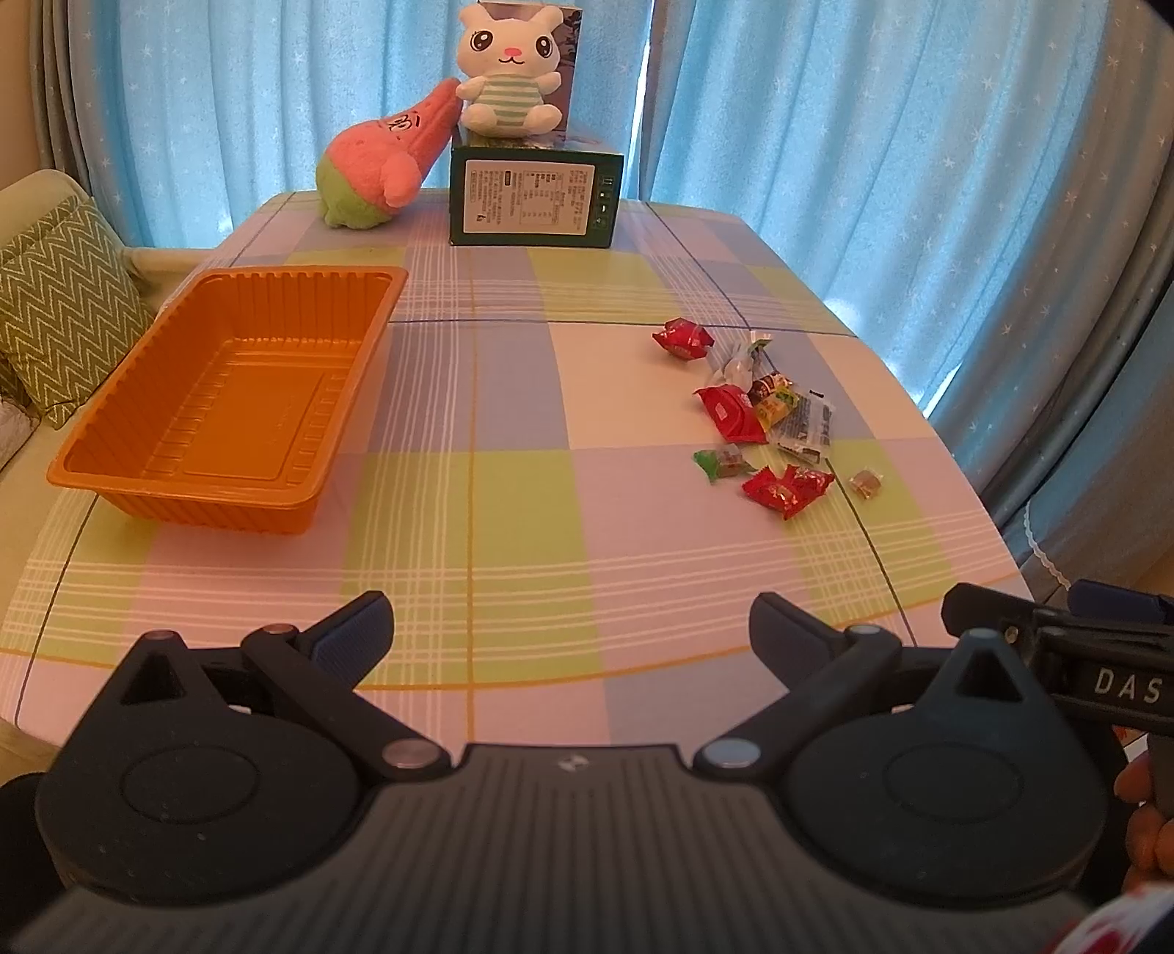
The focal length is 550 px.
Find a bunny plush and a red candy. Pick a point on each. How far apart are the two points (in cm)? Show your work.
Bunny plush: at (507, 61), depth ≈ 50.2 cm
Red candy: at (682, 339), depth ≈ 48.4 cm
Gap in the image plane ≈ 39.0 cm
Depth gap = 50.2 - 48.4 = 1.8 cm
Straight-line distance = √(gap in the image plane² + depth gap²) = √(39.0² + 1.8²) = 39.0 cm
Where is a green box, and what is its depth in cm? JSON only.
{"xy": [540, 190], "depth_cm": 59.4}
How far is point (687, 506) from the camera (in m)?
0.380
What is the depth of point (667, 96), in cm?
73.9
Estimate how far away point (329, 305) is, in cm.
44.1
